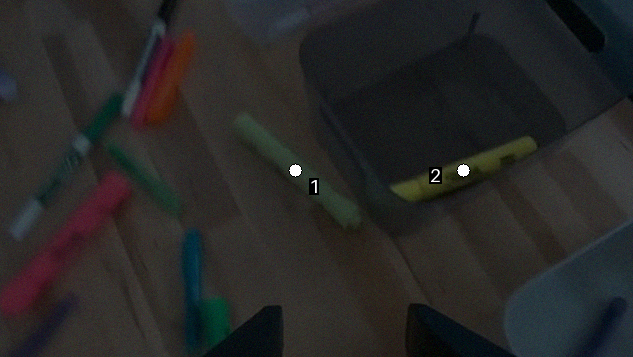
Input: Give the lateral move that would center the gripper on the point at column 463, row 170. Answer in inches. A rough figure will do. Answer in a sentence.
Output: In the left-right direction, the point at column 463, row 170 is displaced from the claw by 4 in right.
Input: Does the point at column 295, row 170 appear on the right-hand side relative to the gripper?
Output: no
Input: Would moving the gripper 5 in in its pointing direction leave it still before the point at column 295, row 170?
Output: yes
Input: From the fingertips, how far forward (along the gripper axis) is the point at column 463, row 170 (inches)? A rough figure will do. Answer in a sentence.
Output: In the pointing direction, the distance still to close between the jaws and the point at column 463, row 170 is 9 in.
